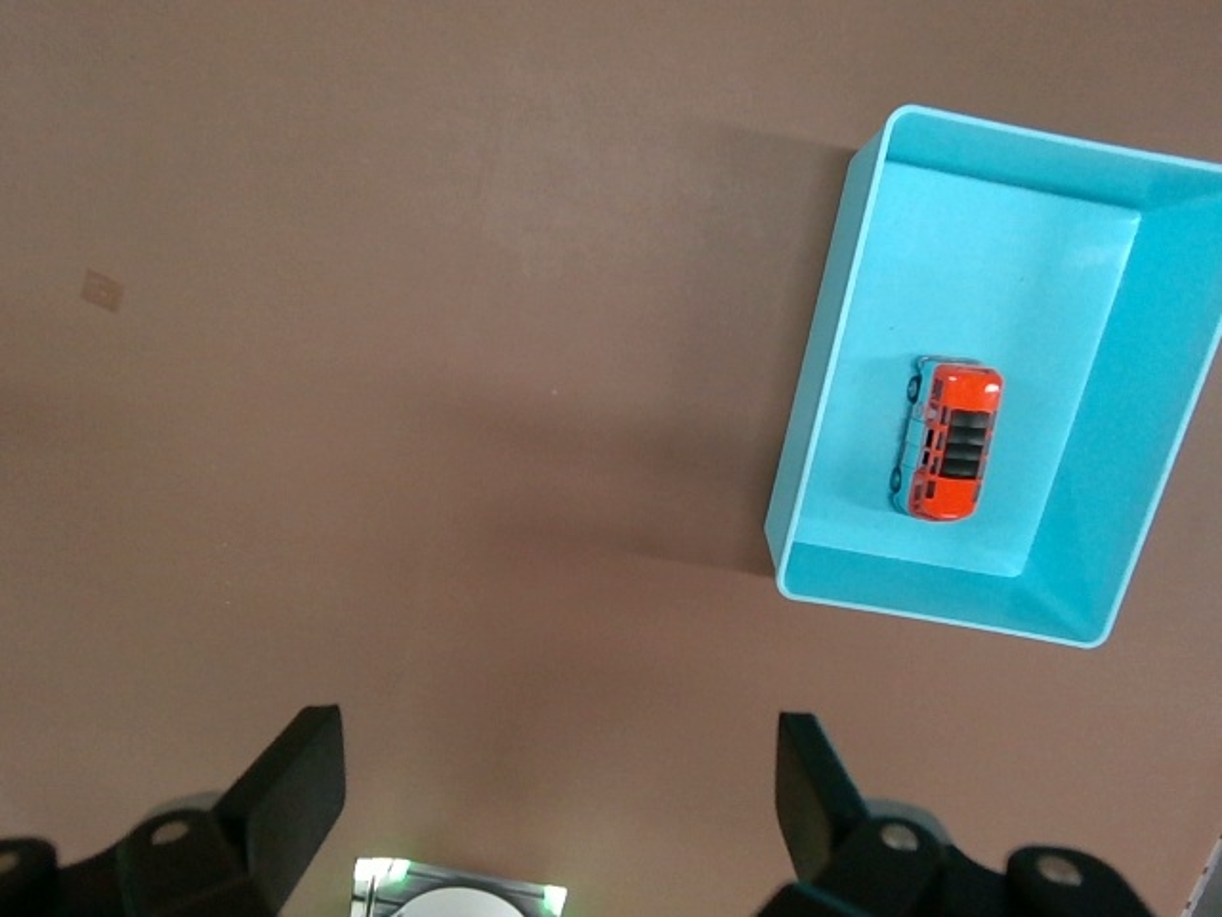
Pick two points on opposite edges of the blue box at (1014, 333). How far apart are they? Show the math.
True size ≈ 32.4 cm
Opposite edges: (947, 622), (1060, 137)
Size in pixels = √((1060 − 947)² + (622 − 137)²) = 498 px
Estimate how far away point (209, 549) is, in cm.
61.0
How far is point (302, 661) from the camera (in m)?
0.633
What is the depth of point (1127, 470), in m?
0.512
